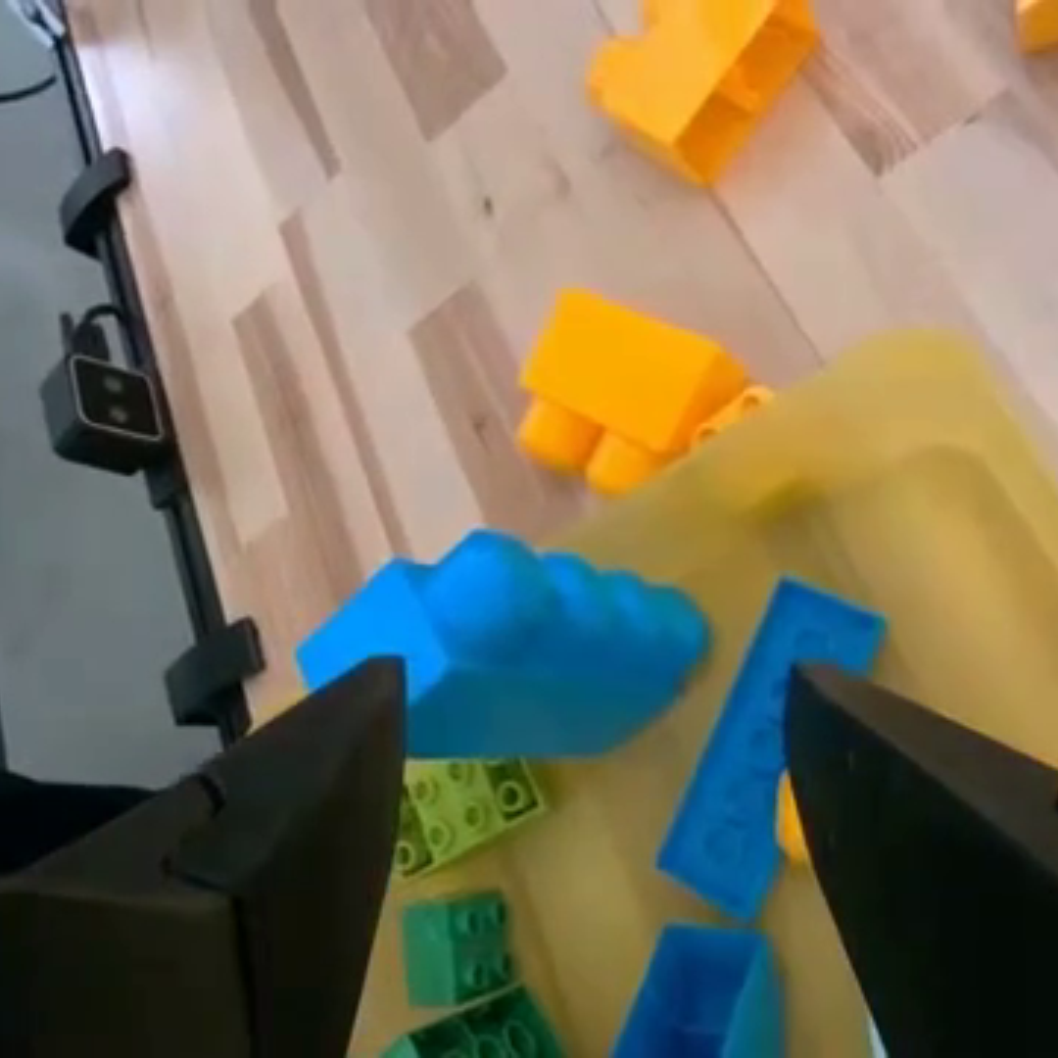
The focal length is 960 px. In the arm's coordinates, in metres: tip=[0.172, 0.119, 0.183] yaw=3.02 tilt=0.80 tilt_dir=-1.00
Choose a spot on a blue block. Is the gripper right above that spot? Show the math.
Blue block: at (504, 639)
Going straight down, the gripper lands at: (936, 733)
Error right in the picture ≈ -0.068 m
Error up in the picture ≈ 0.019 m
Picture right, in the arm's axes = (cos(yaw), sin(yaw)) = (cos(3.02), sin(3.02)) = (-0.993, 0.121)
Picture up, in the arm's axes = (-sin(yaw), cos(yaw)) = (-0.121, -0.993)
Move = error right × picture right + error up × picture up = -0.068 × (-0.993, 0.121) + 0.019 × (-0.121, -0.993) = (0.065, -0.027) m
Goal = tip + move = (0.172, 0.119) + (0.065, -0.027) = (0.237, 0.092) m
Distance to move = √(0.065² + (-0.027)²) = 0.070 m
Lined up (within 0.02 m)? 0.070 ≥ 0.02, so no
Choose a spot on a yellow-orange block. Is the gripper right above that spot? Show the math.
Yellow-orange block: at (636, 374)
Going straight down, the gripper lands at: (936, 733)
Error right in the picture ≈ -0.074 m
Error up in the picture ≈ 0.113 m
Picture right, in the arm's axes = (cos(yaw), sin(yaw)) = (cos(3.02), sin(3.02)) = (-0.993, 0.121)
Picture up, in the arm's axes = (-sin(yaw), cos(yaw)) = (-0.121, -0.993)
Move = error right × picture right + error up × picture up = -0.074 × (-0.993, 0.121) + 0.113 × (-0.121, -0.993) = (0.060, -0.121) m
Goal = tip + move = (0.172, 0.119) + (0.060, -0.121) = (0.232, -0.002) m
Distance to move = √(0.060² + (-0.121)²) = 0.135 m
Lined up (within 0.02 m)? 0.135 ≥ 0.02, so no
